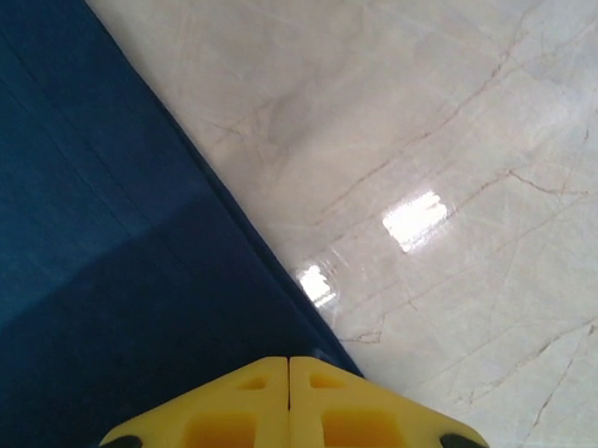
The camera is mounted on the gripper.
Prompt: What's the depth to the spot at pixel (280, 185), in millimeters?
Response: 128 mm.

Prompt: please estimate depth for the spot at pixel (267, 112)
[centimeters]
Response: 11.9 cm.

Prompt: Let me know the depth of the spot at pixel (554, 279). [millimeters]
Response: 156 mm.

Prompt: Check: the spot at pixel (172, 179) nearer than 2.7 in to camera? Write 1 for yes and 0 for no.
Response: 0

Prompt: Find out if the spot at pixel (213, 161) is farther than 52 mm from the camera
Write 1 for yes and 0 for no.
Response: 1

